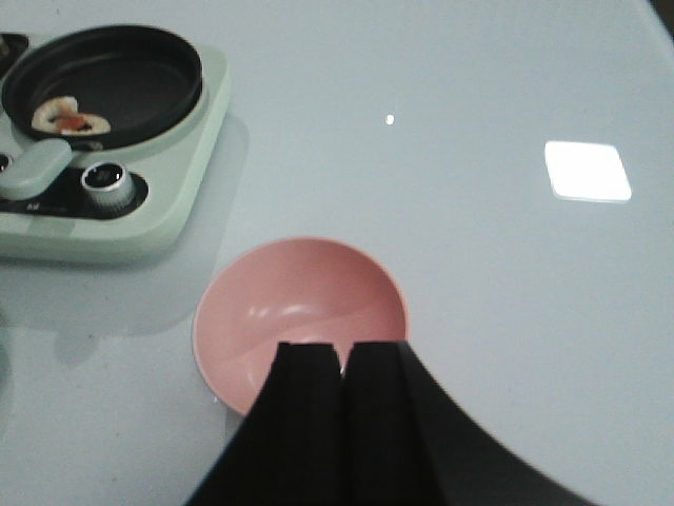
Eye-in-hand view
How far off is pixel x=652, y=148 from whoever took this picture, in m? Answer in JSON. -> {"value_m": 0.530}
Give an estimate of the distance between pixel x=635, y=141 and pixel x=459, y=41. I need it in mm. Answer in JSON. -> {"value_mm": 246}
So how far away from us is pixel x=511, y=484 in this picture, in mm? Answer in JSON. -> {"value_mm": 68}
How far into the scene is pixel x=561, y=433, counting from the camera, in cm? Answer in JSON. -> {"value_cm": 34.0}
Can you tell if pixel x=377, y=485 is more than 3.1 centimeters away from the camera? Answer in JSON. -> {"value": true}
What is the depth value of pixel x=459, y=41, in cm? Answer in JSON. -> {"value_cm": 66.1}
